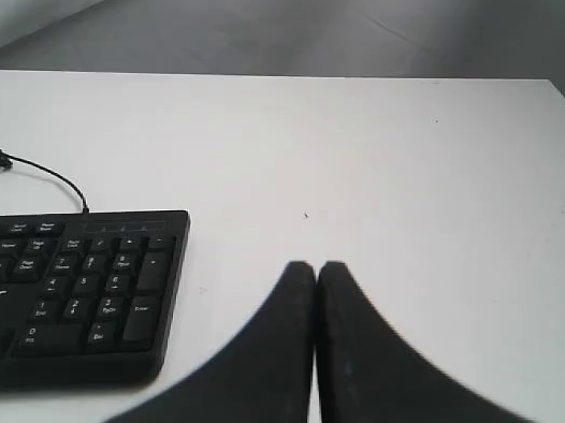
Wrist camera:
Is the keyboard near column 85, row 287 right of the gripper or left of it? left
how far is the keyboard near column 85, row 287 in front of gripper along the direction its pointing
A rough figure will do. approx. 184mm
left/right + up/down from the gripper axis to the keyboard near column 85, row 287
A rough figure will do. left: 137mm and down: 103mm
